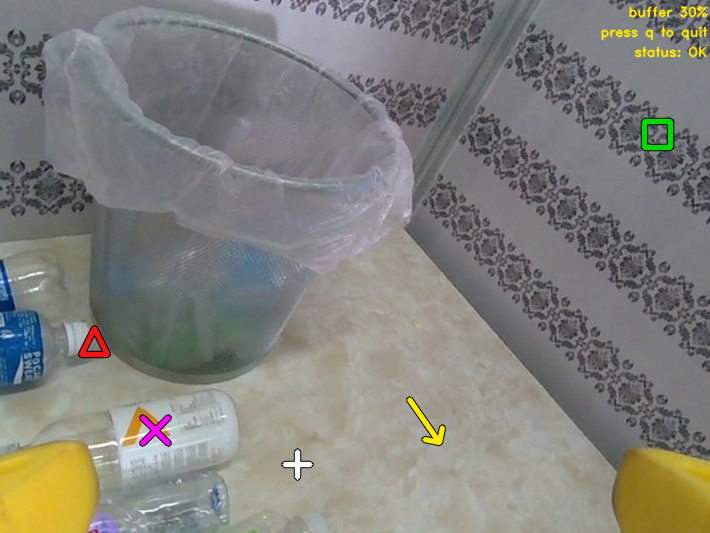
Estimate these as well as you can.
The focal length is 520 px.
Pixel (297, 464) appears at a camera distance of 51.8 cm.
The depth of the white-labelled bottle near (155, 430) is 41.6 cm.
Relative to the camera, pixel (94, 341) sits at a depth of 52.6 cm.
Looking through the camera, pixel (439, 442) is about 61.4 cm away.
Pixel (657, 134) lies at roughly 65.0 cm from the camera.
